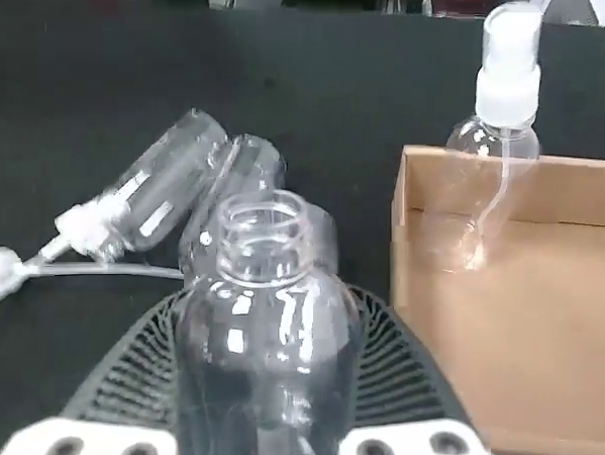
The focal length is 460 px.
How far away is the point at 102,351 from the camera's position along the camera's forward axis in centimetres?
25.0

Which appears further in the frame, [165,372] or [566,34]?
[566,34]

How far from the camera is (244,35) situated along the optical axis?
1.263 feet

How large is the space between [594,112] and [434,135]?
0.112m

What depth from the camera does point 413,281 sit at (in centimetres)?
26.2

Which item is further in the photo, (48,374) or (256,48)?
(256,48)

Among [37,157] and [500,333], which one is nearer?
[500,333]

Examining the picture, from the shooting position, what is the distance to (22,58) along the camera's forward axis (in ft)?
1.280

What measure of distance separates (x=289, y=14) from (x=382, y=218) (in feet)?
0.724

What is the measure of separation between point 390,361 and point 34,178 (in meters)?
0.307

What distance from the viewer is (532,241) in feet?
0.893

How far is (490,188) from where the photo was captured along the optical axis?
0.714 feet

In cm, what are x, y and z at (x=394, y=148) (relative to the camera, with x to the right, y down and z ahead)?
(6.2, -5.4, 31.0)

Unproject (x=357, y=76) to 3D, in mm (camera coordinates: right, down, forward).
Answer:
(42, -116, 350)

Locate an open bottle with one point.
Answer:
[268, 328]

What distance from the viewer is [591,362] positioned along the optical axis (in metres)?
0.233

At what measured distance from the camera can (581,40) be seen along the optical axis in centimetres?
35.9

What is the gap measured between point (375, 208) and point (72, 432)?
0.232 m
